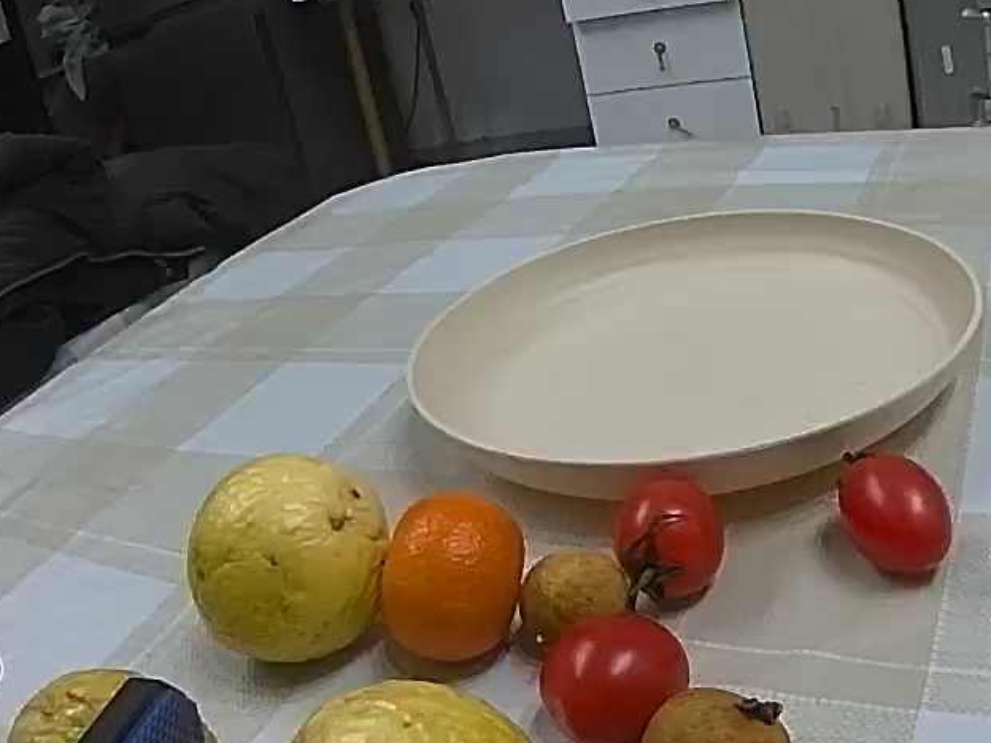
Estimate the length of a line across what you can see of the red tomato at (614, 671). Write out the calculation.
Physical size ~ 2.9 cm
Opposite edges: (567, 730), (655, 621)
Apparent size = sqrt((655 - 567)**2 + (730 - 621)**2) = 140 px
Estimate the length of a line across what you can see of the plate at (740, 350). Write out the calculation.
Physical size ~ 19.7 cm
Opposite edges: (409, 368), (973, 338)
Apparent size = sqrt((973 - 409)**2 + (368 - 338)**2) = 565 px
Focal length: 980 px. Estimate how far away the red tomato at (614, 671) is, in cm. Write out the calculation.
Distance = focal length * physical size / apparent size = 980 * 2.9 / 140 = 20.3 cm
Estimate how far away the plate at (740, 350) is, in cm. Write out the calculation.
Distance = focal length * physical size / apparent size = 980 * 19.7 / 565 = 34.2 cm
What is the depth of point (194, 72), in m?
2.144
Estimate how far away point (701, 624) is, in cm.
23.7
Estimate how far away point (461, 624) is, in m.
0.223
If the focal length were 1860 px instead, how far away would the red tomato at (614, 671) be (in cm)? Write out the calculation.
Distance = focal length * physical size / apparent size = 1860 * 2.9 / 140 = 38.5 cm
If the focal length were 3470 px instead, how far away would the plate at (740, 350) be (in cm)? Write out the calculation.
Distance = focal length * physical size / apparent size = 3470 * 19.7 / 565 = 121.0 cm
